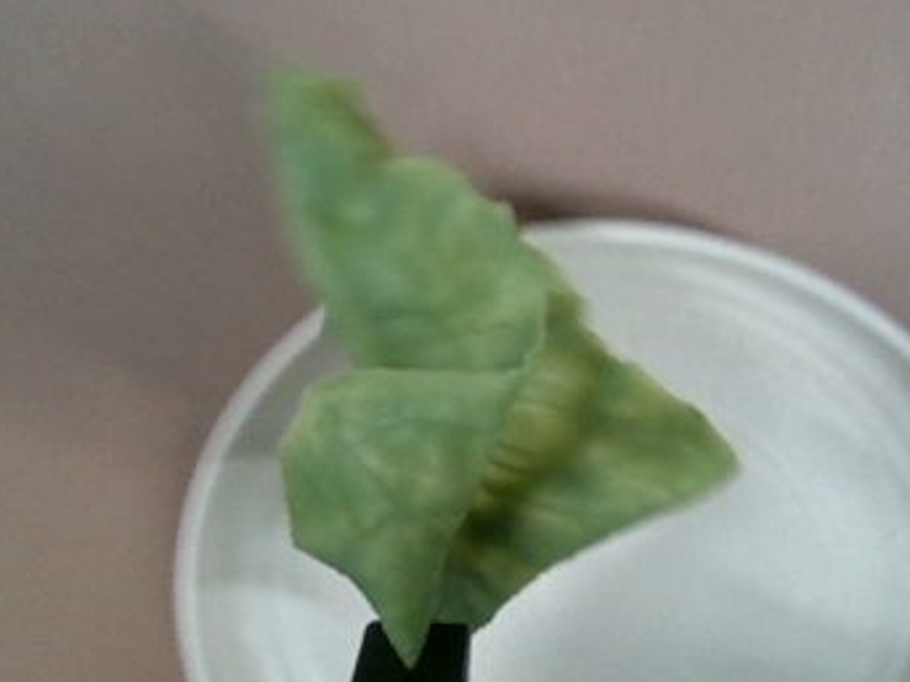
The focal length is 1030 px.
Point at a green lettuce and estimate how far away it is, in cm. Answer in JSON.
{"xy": [486, 441], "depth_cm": 14.1}
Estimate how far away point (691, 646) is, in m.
0.252
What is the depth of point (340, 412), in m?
0.139
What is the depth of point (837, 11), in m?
0.215
